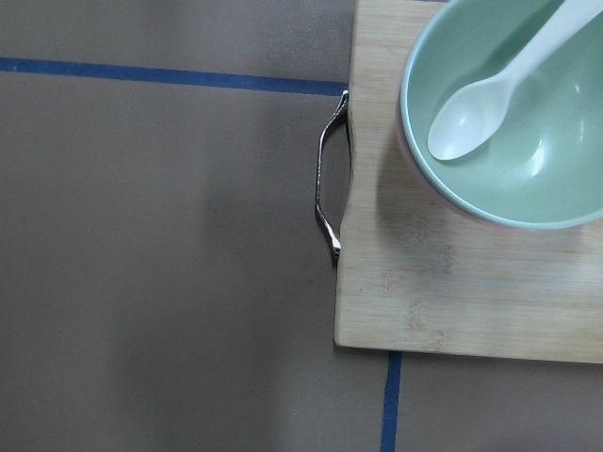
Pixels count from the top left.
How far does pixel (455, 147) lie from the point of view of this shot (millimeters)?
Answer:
Somewhere near 266 mm.
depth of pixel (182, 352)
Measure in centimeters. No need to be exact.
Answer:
Close to 30 cm.
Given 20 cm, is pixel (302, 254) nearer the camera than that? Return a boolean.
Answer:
false
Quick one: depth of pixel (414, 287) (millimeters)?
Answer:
291 mm or so.
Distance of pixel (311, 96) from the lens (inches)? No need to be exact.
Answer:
12 in.
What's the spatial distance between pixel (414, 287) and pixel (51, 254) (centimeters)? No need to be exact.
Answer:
About 25 cm, straight-line.
